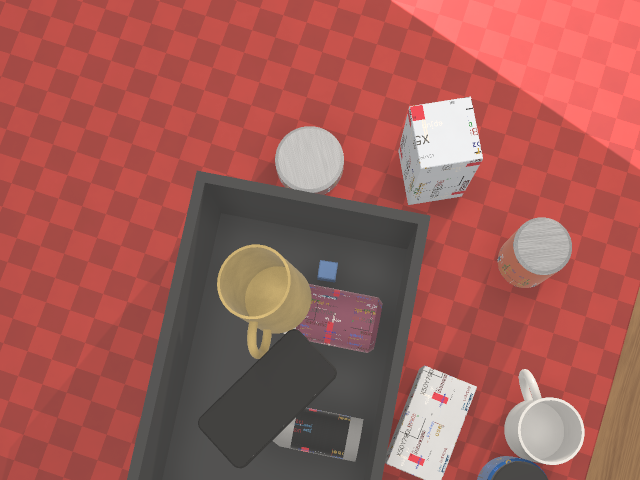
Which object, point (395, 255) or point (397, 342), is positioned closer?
point (397, 342)

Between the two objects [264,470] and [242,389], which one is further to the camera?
[264,470]

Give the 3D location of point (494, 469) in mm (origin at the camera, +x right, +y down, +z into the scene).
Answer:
(196, 258, 1164)

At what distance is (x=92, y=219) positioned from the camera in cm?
130.1

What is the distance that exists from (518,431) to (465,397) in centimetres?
7.0

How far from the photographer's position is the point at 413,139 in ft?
3.726

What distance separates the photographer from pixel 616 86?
1.323m

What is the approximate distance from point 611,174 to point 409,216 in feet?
1.078

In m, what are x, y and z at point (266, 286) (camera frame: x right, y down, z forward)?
(-0.063, 0.055, 1.218)

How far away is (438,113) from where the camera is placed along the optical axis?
3.686 feet

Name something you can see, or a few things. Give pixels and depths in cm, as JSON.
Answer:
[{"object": "cube", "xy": [327, 271], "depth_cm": 126.1}, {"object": "phone", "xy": [267, 398], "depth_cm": 113.6}]

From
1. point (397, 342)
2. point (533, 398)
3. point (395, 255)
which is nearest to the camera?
point (397, 342)

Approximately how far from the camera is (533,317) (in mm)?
1273

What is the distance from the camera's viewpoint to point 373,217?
1.136 m

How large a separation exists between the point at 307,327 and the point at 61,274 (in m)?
0.322

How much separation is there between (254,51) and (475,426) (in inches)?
21.58

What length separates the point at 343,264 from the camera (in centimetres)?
128.4

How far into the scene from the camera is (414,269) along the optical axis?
1.114 metres
